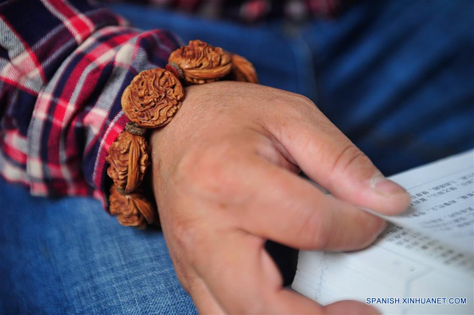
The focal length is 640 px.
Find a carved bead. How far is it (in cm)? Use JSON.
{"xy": [201, 62], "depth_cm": 25.4}
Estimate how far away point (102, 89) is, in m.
0.266
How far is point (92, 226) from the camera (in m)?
0.289
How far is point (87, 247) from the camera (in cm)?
27.9
